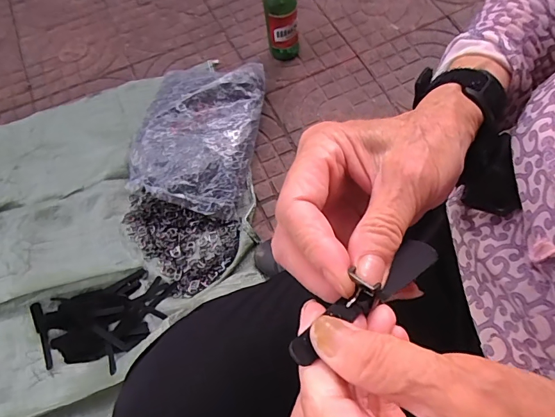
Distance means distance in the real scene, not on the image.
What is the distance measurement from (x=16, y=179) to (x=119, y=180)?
8.08 inches

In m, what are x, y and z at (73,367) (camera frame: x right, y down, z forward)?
(-0.329, 0.257, 0.655)

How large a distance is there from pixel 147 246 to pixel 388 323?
659 mm

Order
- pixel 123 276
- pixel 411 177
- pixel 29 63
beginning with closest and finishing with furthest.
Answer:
pixel 411 177
pixel 123 276
pixel 29 63

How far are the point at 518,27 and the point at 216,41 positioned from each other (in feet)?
2.715

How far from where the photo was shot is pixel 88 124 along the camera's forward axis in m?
0.889

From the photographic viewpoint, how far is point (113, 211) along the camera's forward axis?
2.587 feet

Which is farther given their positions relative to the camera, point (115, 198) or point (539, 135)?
point (115, 198)

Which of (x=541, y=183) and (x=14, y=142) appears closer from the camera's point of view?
(x=541, y=183)

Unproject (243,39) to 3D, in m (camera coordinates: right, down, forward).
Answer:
(-0.084, -0.419, 1.008)

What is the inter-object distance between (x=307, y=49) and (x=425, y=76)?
0.754 m

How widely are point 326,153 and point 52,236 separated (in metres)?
0.737

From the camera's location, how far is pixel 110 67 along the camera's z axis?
3.175ft

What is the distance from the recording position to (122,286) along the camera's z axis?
72.6 centimetres

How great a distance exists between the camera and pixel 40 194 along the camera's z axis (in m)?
0.815

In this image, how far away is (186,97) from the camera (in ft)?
2.749

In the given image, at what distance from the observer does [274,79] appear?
942mm

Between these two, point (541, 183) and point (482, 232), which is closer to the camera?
point (541, 183)

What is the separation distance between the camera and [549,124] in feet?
0.759

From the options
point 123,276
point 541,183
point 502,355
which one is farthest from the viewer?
point 123,276

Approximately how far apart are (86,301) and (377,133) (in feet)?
2.159

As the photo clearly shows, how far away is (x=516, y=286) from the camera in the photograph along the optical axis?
0.786ft

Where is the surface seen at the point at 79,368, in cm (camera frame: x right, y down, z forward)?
(-32.0, 25.8, 65.6)
